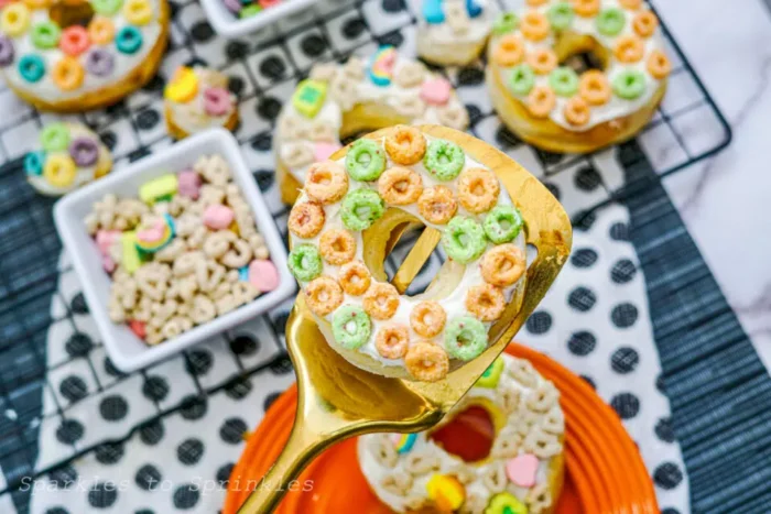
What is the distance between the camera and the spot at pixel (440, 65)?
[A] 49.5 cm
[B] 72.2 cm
[B] 72.2 cm

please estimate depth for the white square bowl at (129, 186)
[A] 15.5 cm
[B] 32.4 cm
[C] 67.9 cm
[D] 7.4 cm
[C] 67.9 cm

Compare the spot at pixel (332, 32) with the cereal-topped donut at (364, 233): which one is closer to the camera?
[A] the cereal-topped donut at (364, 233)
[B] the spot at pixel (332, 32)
[A] the cereal-topped donut at (364, 233)

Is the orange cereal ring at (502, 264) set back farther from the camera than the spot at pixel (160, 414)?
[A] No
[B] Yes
[A] No

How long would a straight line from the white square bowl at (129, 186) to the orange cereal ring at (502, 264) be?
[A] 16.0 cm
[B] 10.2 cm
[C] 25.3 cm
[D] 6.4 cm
[C] 25.3 cm

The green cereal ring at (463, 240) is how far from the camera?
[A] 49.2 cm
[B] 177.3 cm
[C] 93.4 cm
[A] 49.2 cm

